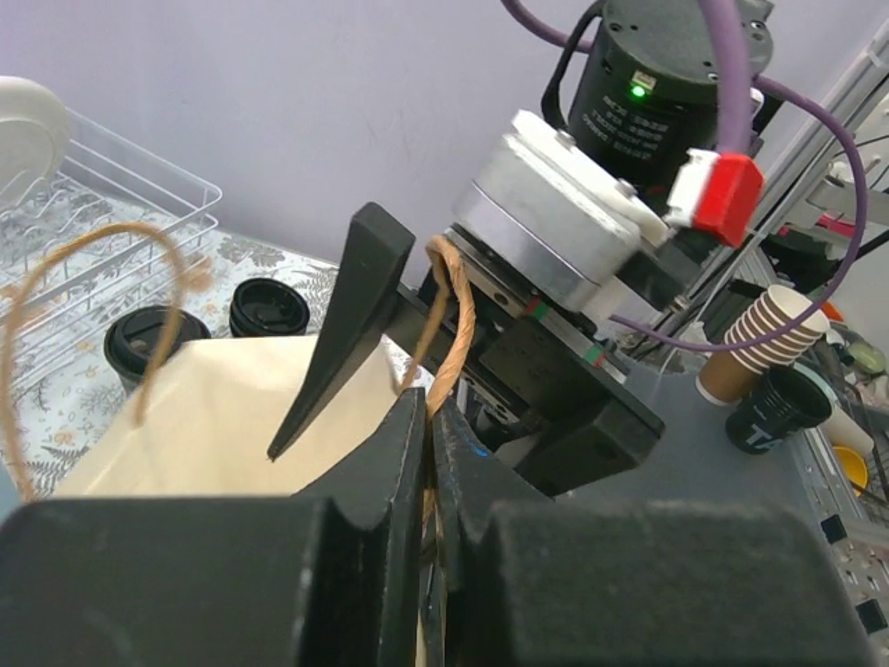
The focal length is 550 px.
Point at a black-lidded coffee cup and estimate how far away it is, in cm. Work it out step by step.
Position in the image: (788, 403)
Endpoints: (743, 449), (812, 380)
Size in the image = √((812 − 743)² + (449 − 380)²) = 98 px
True size ≈ 12.6 cm
Depth = focal length × true size / size in the image = 550 × 12.6 / 98 = 70.7 cm
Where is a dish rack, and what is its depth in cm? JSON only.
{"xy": [109, 181], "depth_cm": 77.7}
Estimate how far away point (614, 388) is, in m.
0.18
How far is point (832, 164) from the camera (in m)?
0.67
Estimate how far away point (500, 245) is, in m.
0.14
